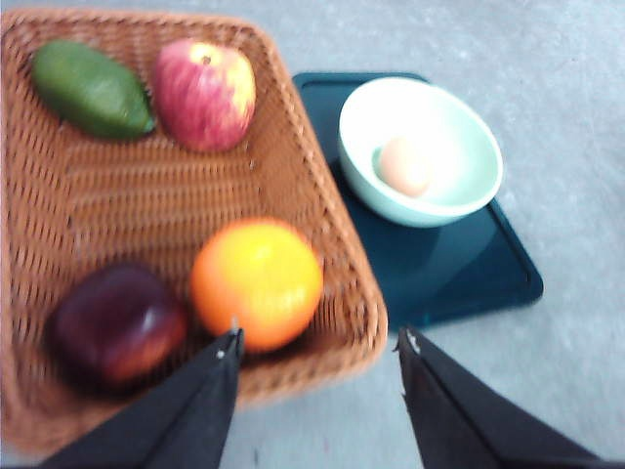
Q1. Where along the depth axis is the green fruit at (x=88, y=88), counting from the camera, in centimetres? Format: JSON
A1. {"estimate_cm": 28.9}

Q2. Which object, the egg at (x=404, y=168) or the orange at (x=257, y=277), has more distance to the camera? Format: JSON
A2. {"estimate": "egg"}

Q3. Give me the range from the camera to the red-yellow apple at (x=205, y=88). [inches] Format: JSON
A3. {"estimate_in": 11.6}

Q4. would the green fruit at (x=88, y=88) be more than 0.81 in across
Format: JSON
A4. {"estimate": true}

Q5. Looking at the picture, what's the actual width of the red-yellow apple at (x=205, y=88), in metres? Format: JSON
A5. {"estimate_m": 0.069}

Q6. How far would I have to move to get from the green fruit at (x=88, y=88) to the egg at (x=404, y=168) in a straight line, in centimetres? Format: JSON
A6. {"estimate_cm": 24.3}

